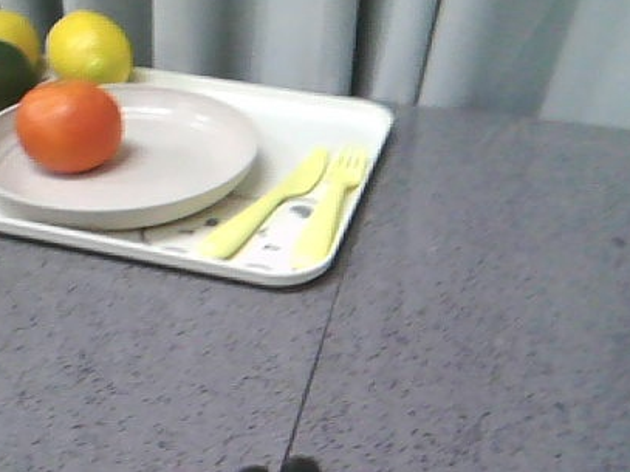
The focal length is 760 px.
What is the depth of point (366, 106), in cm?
63.4
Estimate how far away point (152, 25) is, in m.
0.736
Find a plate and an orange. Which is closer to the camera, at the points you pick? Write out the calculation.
Plate: at (186, 152), depth ≈ 58.0 cm
Orange: at (68, 121), depth ≈ 50.5 cm
Depths: 50.5 < 58.0
Closer to the camera: orange
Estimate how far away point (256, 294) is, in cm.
44.3
